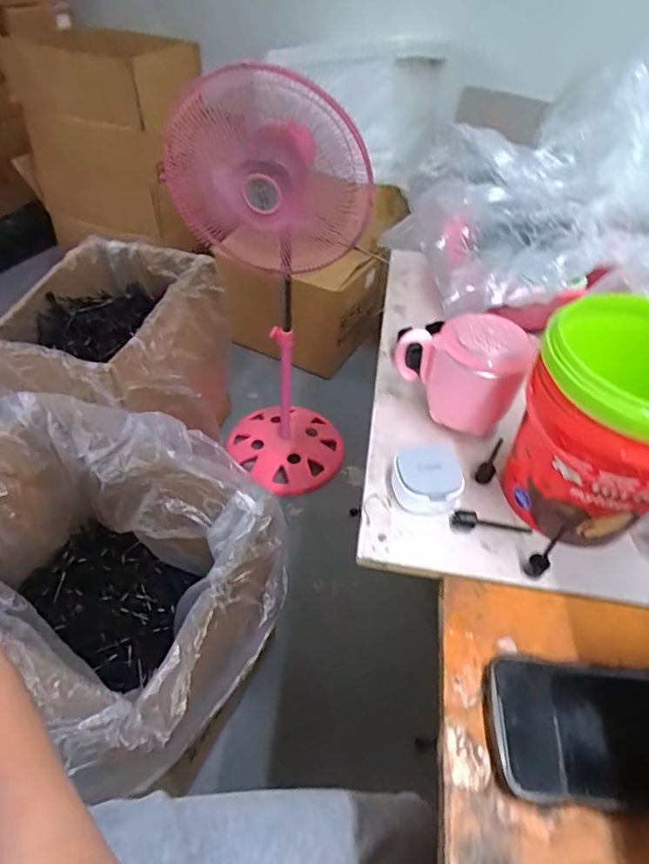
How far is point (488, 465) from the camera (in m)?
0.464
